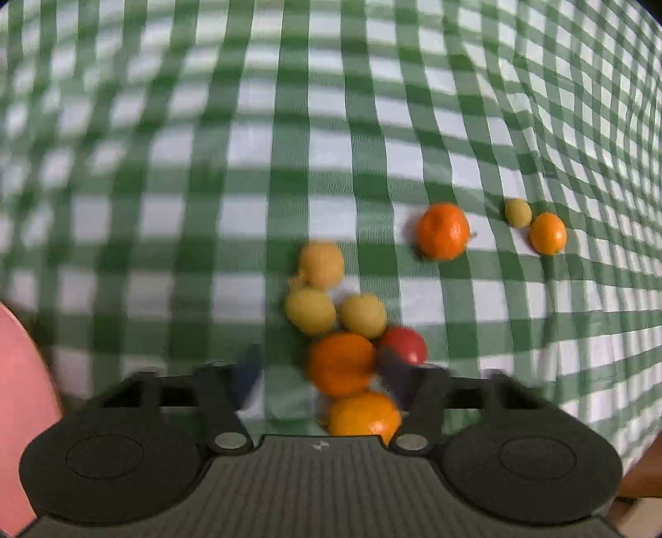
Say the depth of the spot at pixel (73, 144).
A. 6.6 inches
B. 9.6 inches
-> A
Say the depth of the spot at pixel (226, 423).
A. 6.4 inches
B. 10.1 inches
C. 2.6 inches
D. 4.0 inches
-> C
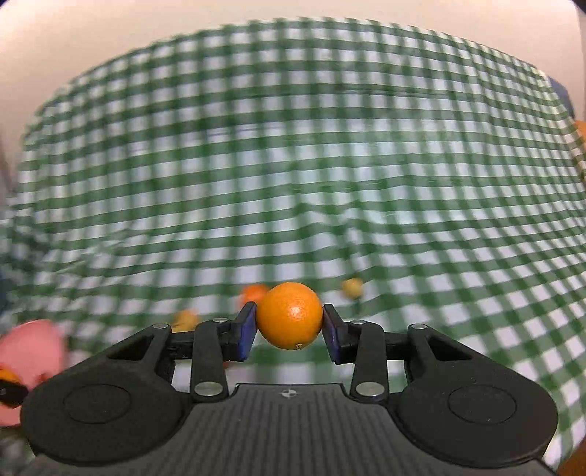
Say the depth of the spot at pixel (499, 131).
A. 9.4 inches
B. 20.5 inches
C. 44.6 inches
D. 4.3 inches
-> B
Say the depth of the spot at pixel (107, 360).
A. 3.5 inches
B. 2.4 inches
C. 5.2 inches
-> B
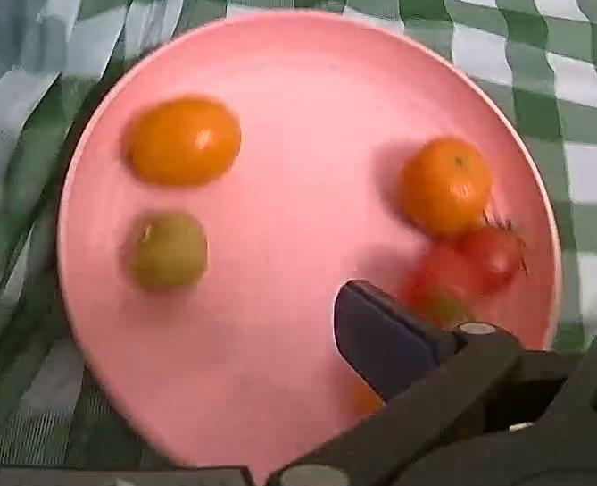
Say the depth of the spot at pixel (235, 352).
A. 6.2 inches
B. 21.9 inches
C. 14.4 inches
D. 9.4 inches
-> D
Say the depth of the spot at pixel (500, 242).
A. 6.3 inches
B. 10.1 inches
C. 4.0 inches
-> B
